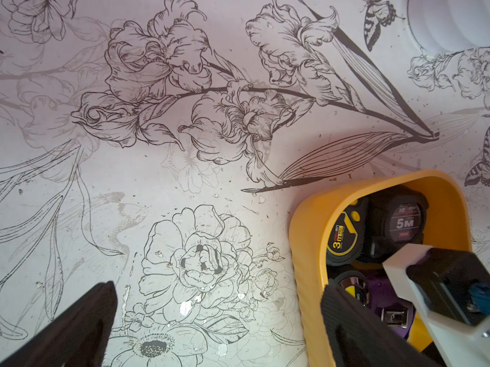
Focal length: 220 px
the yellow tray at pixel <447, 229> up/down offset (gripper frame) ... 57 mm down.
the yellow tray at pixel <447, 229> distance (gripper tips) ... 253 mm.
